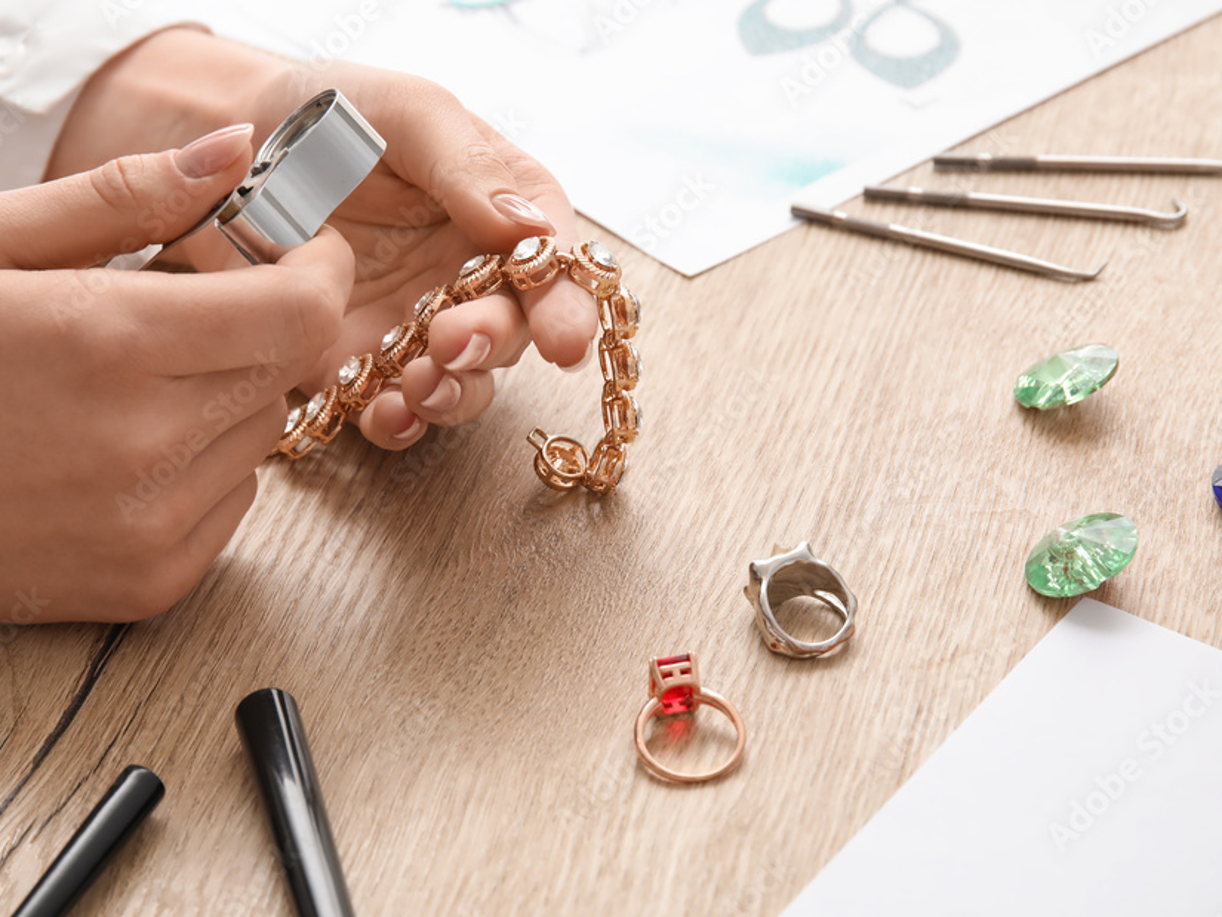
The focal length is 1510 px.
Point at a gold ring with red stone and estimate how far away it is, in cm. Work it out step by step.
Location: (680, 701)
Opposite edges: (665, 658), (705, 781)
Apparent span = √((705 - 665)² + (781 - 658)²) = 129 px
Physical span ≈ 2.4 cm
Distance = focal length · physical span / apparent span = 1510 · 2.4 / 129 = 28.1 cm
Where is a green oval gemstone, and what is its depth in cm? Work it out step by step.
Location: (1082, 554)
Opposite edges: (1028, 581), (1136, 528)
Apparent span = √((1136 - 1028)² + (581 - 528)²) = 120 px
Physical span ≈ 2.3 cm
Distance = focal length · physical span / apparent span = 1510 · 2.3 / 120 = 28.9 cm
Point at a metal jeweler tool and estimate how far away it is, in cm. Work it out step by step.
Location: (942, 243)
Opposite edges: (791, 208), (1099, 273)
Apparent span = √((1099 - 791)² + (273 - 208)²) = 315 px
Physical span ≈ 7.7 cm
Distance = focal length · physical span / apparent span = 1510 · 7.7 / 315 = 36.9 cm
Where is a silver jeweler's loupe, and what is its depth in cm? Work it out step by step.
Location: (288, 184)
Opposite edges: (119, 270), (371, 125)
Apparent span = √((371 - 119)² + (270 - 125)²) = 291 px
Physical span ≈ 5.3 cm
Distance = focal length · physical span / apparent span = 1510 · 5.3 / 291 = 27.5 cm
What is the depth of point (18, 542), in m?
0.29
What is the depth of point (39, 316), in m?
0.27
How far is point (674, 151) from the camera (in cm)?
41.1
